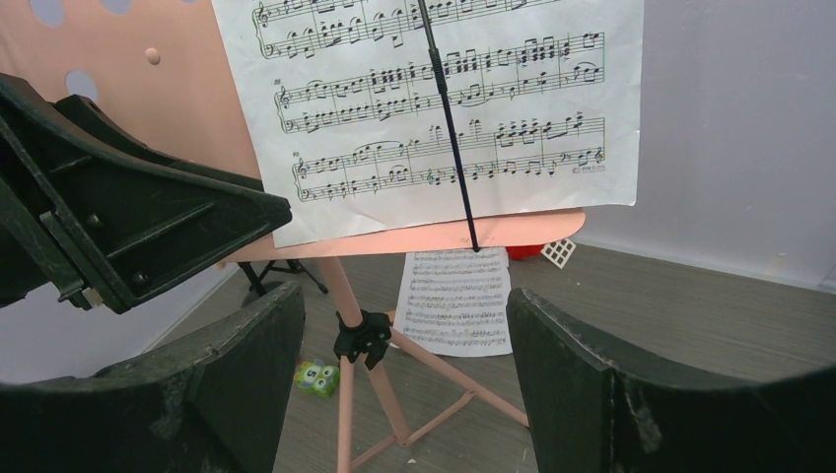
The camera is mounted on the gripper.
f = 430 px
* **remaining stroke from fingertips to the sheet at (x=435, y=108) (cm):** 11.8
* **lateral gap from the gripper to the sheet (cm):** right by 1.5
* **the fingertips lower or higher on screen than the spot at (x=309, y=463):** higher
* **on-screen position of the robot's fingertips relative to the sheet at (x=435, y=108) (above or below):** below
